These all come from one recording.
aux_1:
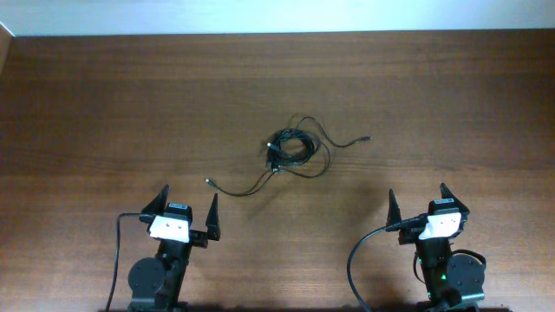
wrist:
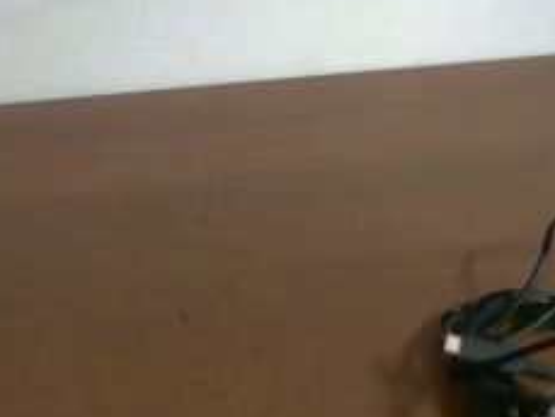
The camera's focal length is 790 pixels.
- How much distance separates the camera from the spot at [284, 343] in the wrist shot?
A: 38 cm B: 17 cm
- A
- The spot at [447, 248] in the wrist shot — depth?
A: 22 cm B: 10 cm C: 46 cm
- C
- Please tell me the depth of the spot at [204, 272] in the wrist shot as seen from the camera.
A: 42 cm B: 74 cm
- A
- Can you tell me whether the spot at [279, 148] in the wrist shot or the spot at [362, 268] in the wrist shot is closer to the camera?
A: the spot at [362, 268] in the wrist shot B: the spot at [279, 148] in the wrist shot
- A
